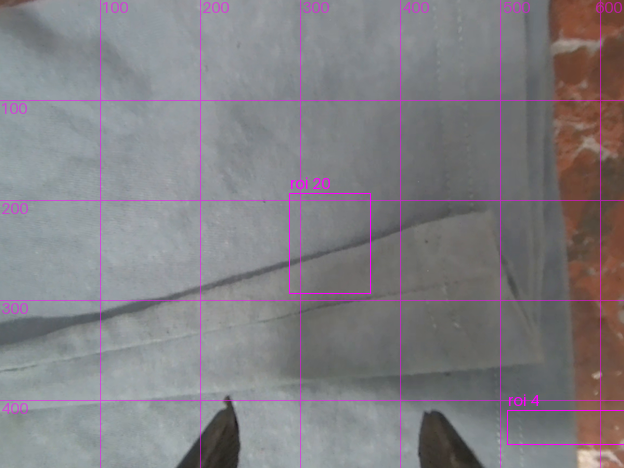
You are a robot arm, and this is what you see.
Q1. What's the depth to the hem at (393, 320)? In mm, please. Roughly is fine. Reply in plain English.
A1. That's 112 mm.

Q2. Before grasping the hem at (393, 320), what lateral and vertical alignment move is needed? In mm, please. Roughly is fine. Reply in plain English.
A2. The move is 22 mm right and 11 mm up.

